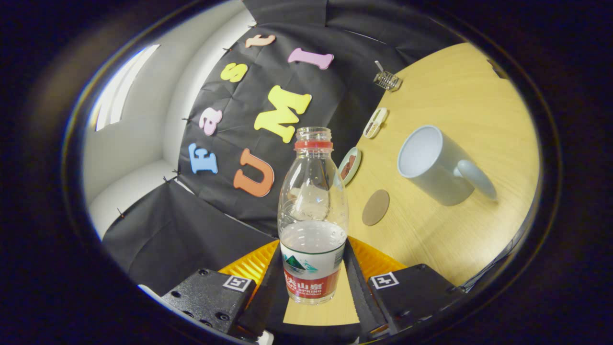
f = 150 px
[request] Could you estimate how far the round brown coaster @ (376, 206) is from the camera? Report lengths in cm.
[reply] Roughly 34.0 centimeters.
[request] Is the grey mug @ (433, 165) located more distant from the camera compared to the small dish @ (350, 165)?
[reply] No.
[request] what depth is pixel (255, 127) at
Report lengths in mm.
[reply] Roughly 893 millimeters.
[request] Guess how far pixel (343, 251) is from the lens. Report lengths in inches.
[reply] Roughly 4.2 inches.
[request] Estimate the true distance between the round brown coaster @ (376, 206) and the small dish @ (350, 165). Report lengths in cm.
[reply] Roughly 33.7 centimeters.
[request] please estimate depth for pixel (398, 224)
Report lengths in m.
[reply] Roughly 0.233 meters.
